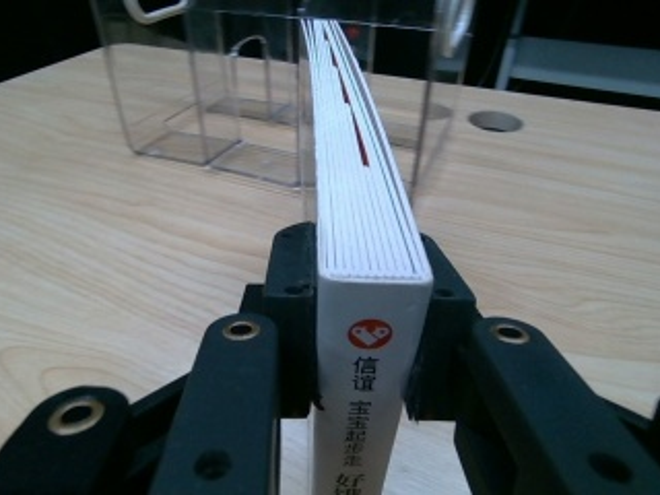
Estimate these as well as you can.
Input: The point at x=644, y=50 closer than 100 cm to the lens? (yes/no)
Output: No.
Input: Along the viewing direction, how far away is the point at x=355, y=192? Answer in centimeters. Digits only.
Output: 8.5
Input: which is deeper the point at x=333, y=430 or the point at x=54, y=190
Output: point at x=54, y=190
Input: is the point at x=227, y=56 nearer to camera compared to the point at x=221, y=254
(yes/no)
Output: No.
